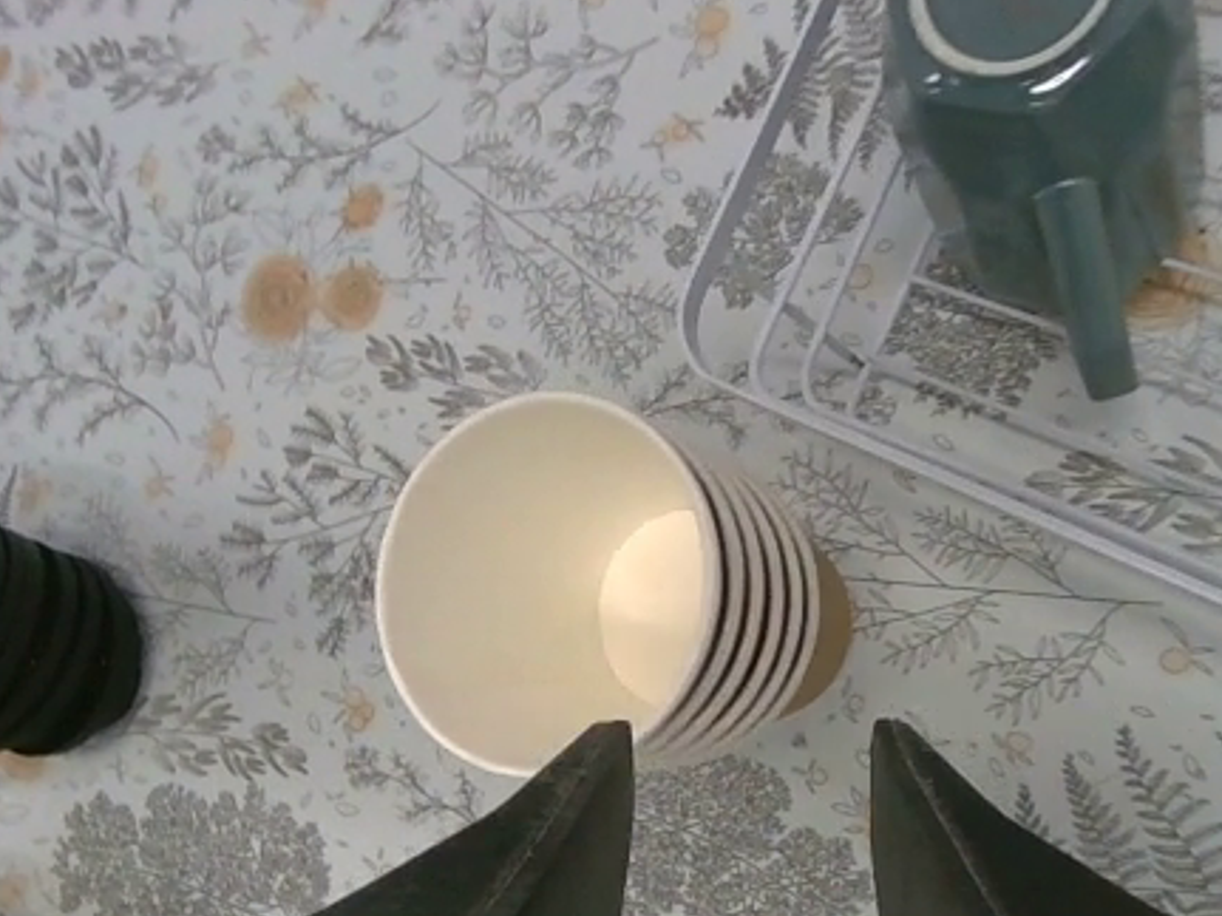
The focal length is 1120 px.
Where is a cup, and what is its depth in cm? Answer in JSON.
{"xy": [582, 568], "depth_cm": 31.1}
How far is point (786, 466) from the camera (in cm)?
40.0
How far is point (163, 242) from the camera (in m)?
0.509
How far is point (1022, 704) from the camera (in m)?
0.367
